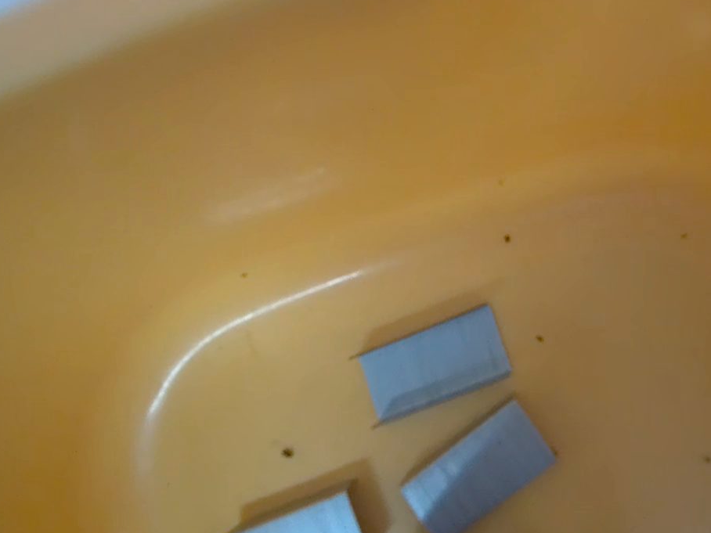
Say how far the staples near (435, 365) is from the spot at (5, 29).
11 cm.
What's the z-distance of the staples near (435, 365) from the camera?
9 cm.
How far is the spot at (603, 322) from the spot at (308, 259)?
5 cm.
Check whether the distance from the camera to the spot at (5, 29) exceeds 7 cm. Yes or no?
Yes.
